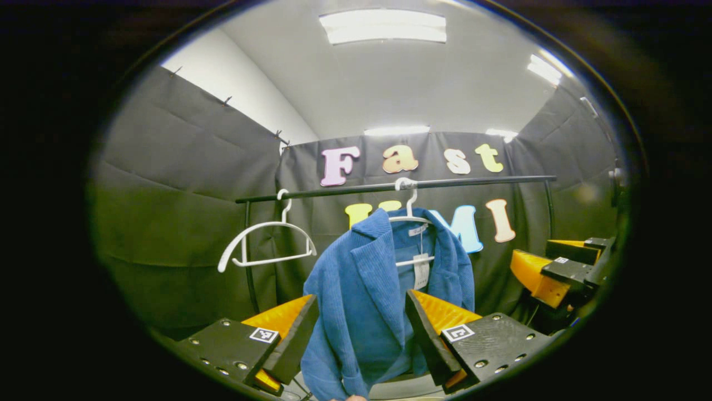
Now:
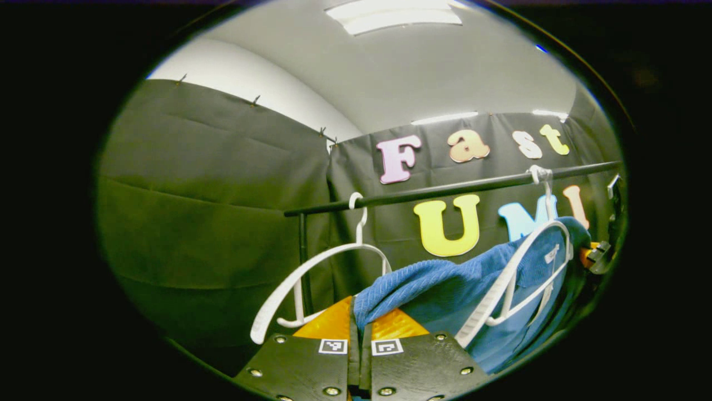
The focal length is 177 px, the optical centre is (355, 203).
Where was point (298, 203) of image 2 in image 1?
[247, 196]
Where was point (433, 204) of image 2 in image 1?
[361, 206]
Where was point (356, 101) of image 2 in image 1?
[316, 107]
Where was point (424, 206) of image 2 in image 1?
[354, 208]
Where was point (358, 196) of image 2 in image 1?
[285, 191]
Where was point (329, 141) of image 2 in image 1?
[282, 144]
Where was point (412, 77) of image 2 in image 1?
[374, 90]
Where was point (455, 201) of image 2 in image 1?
[380, 205]
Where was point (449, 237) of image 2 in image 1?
hidden
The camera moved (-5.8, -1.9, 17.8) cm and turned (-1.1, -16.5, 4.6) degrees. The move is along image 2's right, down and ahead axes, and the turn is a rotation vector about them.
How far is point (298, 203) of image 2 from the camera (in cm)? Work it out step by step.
Same point in image 1: (247, 196)
Lens distortion: too large to triangulate
Depth ~ 95.7 cm
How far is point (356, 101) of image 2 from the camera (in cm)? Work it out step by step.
Same point in image 1: (316, 107)
Lens distortion: too large to triangulate
Depth ~ 211.1 cm
